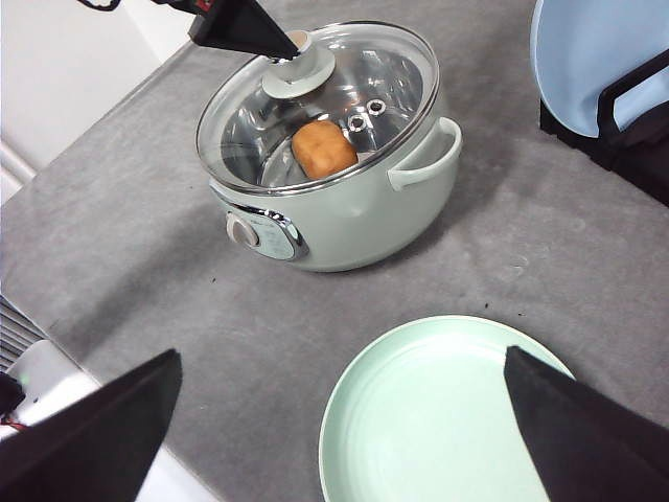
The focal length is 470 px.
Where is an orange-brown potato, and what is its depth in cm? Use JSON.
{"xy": [321, 149], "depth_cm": 46.5}
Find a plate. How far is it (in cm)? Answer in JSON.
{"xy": [419, 426], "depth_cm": 37.0}
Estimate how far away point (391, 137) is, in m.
0.523
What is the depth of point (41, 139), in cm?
138.1
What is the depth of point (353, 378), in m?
0.394
